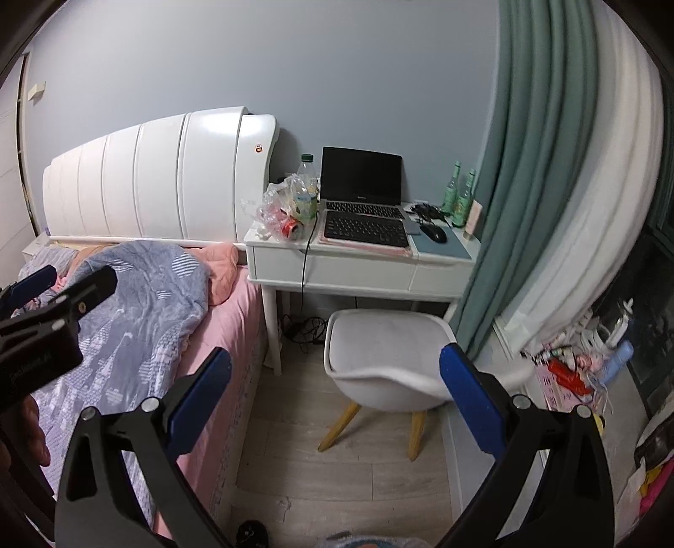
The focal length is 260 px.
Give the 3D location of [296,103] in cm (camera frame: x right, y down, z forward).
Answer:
(-14.3, -67.2, 81.8)

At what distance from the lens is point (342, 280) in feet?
2.486

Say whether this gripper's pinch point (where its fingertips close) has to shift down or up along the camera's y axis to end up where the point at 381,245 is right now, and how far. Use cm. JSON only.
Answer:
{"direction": "up", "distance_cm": 12.7}

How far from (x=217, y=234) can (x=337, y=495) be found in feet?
3.741

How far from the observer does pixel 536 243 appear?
1.674 ft

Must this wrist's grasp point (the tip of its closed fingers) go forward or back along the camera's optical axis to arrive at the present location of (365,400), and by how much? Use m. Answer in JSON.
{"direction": "forward", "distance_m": 0.483}

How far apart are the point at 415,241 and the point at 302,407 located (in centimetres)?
83.3

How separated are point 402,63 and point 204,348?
122.0 cm

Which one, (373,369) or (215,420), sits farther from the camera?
(215,420)

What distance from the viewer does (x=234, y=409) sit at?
705 mm

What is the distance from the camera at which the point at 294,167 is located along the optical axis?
3.213ft

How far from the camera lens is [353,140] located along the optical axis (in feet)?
2.978

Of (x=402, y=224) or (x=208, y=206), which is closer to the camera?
(x=402, y=224)

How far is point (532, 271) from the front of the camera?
1.908 feet

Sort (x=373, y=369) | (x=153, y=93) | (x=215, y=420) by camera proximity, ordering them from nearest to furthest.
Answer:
(x=373, y=369) < (x=215, y=420) < (x=153, y=93)

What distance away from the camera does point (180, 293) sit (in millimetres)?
815

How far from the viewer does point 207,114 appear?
762 millimetres

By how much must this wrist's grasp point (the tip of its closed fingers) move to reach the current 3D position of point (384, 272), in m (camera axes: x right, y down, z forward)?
(0.145, -0.055, 0.611)

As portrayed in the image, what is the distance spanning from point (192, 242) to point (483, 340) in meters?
1.216

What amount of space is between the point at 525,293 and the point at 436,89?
81.3 cm

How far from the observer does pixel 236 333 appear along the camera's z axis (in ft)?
2.516

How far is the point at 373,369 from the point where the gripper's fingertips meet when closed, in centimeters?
31.5

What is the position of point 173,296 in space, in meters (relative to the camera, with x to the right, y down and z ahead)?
(-0.590, 0.063, 0.817)

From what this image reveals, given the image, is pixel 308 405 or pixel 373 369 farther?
pixel 308 405

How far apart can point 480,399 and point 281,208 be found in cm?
68.3

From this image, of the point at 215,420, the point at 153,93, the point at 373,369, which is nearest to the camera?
the point at 373,369

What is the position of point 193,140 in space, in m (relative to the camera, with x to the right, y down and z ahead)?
(-0.547, -0.538, 0.786)
